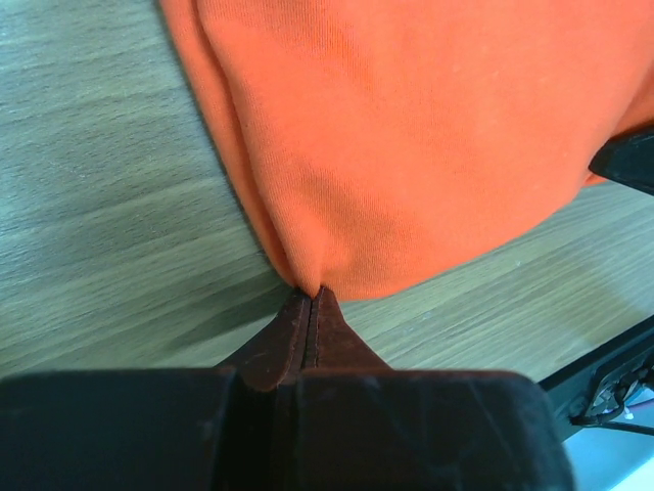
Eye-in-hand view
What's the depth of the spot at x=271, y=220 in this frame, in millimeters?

122 mm

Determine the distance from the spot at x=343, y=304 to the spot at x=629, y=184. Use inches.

5.3 in

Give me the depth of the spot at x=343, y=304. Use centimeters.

16.3 cm

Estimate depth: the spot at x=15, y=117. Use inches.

3.4 in

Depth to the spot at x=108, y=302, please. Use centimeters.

11.7 cm

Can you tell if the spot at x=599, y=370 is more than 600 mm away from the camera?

no

